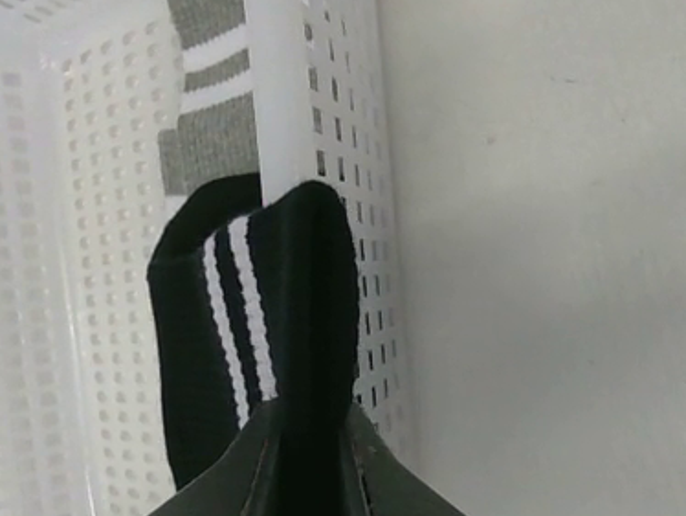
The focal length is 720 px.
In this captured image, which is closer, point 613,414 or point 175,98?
point 613,414

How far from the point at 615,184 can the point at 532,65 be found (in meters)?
0.047

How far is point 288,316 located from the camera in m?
0.135

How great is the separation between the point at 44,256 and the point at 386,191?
0.606ft

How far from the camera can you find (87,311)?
1.136 feet

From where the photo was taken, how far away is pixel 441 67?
0.258 m

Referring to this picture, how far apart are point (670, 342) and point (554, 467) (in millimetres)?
56

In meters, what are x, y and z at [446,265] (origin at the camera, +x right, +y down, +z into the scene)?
(0.036, 0.003, 0.256)

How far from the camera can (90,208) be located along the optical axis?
1.095ft

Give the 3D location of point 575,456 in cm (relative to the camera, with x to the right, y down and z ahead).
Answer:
(7.6, 6.5, 23.3)

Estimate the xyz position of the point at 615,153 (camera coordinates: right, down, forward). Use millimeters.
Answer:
(83, -31, 227)

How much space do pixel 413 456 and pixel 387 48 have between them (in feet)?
0.482

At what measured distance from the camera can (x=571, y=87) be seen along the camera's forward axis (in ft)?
0.769

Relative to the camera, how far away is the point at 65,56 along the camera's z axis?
34.8cm

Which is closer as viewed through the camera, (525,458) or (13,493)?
(525,458)

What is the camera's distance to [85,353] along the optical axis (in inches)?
13.71

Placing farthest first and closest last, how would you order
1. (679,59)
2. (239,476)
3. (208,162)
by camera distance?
(208,162), (679,59), (239,476)

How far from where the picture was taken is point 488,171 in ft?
0.816

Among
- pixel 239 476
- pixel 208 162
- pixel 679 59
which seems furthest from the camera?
pixel 208 162

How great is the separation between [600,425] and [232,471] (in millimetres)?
164

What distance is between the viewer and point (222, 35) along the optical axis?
285 millimetres

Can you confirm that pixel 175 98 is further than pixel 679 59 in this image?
Yes

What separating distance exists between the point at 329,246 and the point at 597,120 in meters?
0.127
